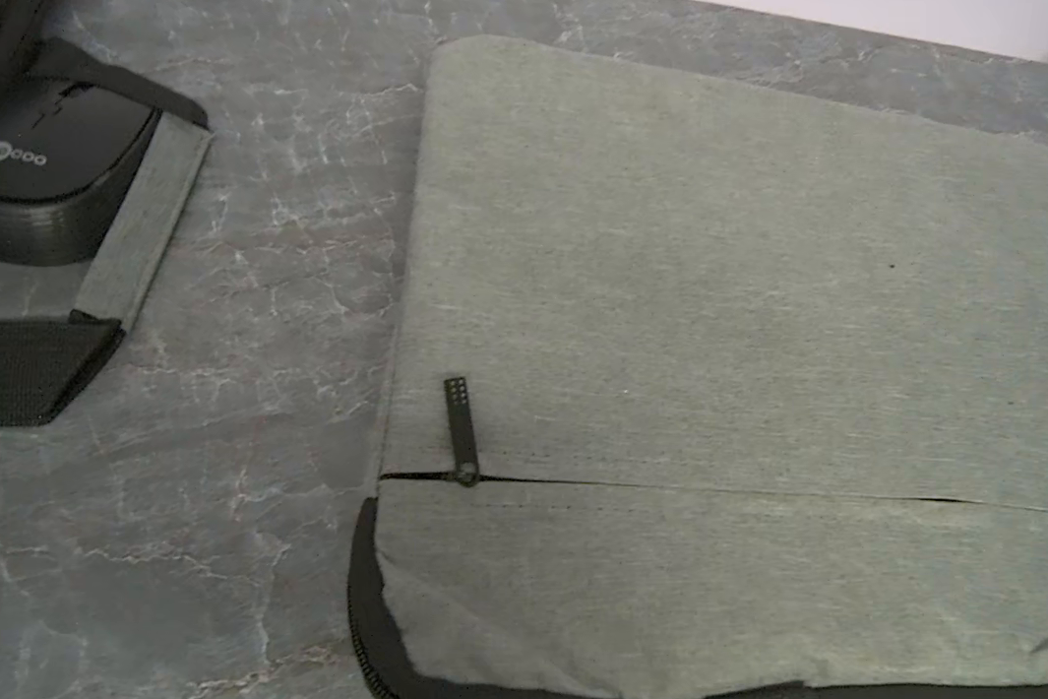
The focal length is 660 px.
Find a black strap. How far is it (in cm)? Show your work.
Location: (5, 371)
Opposite edges: (14, 319), (19, 426)
Size in pixels = √((19 − 14)² + (426 − 319)²) = 107 px
Actual size ≈ 3.9 cm
Depth = focal length × actual size ÷ size in pixels = 660 × 3.9 ÷ 107 = 24.1 cm
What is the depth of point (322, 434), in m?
0.265
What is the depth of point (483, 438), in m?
0.239
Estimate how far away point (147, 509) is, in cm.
24.0
